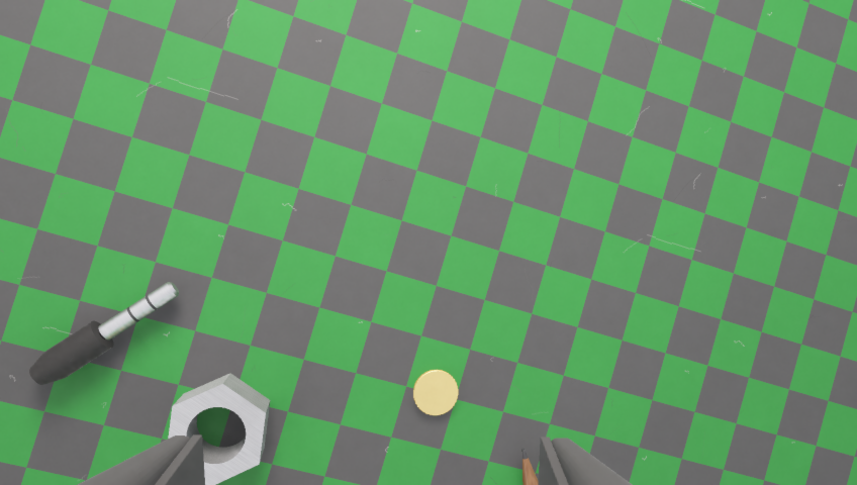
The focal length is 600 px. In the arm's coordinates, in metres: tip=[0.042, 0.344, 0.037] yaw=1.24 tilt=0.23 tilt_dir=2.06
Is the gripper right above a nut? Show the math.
Nut: pixel (232, 399)
Going straight down, the gripper lands at: (350, 352)
Gap right in the picture ~ -0.042 m
Gap up in the picture ~ -0.013 m
Picture right, in the arm's axes = (cos(yaw), sin(yaw)) = (cos(1.24), sin(1.24)) = (0.325, 0.946)
Picture up, in the arm's axes = (-sin(yaw), cos(yaw)) = (-0.946, 0.325)
Move = gap right * picture right + gap up * picture up = -0.042 * (0.325, 0.946) + (-0.013) * (-0.946, 0.325) = (-0.001, -0.044) m
New position = tip + move = (0.042, 0.344) + (-0.001, -0.044) = (0.041, 0.300) m
Length of the move = sqrt((-0.001)**2 + (-0.044)**2) = 0.044 m
Lined up (within 0.02 m)? 0.044 >= 0.02, so no
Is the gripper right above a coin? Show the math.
Coin: pixel (436, 392)
Going straight down, the gripper lands at: (350, 352)
Gap right in the picture ~ 0.034 m
Gap up in the picture ~ -0.017 m
Picture right, in the arm's axes = (cos(yaw), sin(yaw)) = (cos(1.24), sin(1.24)) = (0.325, 0.946)
Picture up, in the arm's axes = (-sin(yaw), cos(yaw)) = (-0.946, 0.325)
Move = gap right * picture right + gap up * picture up = 0.034 * (0.325, 0.946) + (-0.017) * (-0.946, 0.325) = (0.027, 0.027) m
New position = tip + move = (0.042, 0.344) + (0.027, 0.027) = (0.069, 0.371) m
Length of the move = sqrt(0.027**2 + 0.027**2) = 0.038 m
Lined up (within 0.02 m)? 0.038 >= 0.02, so no
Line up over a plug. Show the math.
Plug: pixel (95, 337)
Going straight down, the gripper lands at: (350, 352)
Gap right in the picture ~ -0.090 m
Gap up in the picture ~ 0.009 m
Picture right, in the arm's axes = (cos(yaw), sin(yaw)) = (cos(1.24), sin(1.24)) = (0.325, 0.946)
Picture up, in the arm's axes = (-sin(yaw), cos(yaw)) = (-0.946, 0.325)
Move = gap right * picture right + gap up * picture up = -0.090 * (0.325, 0.946) + 0.009 * (-0.946, 0.325) = (-0.038, -0.082) m
New position = tip + move = (0.042, 0.344) + (-0.038, -0.082) = (0.004, 0.262) m
Length of the move = sqrt((-0.038)**2 + (-0.082)**2) = 0.090 m
Lined up before moving (within 0.02 m)? 0.090 >= 0.02, so no
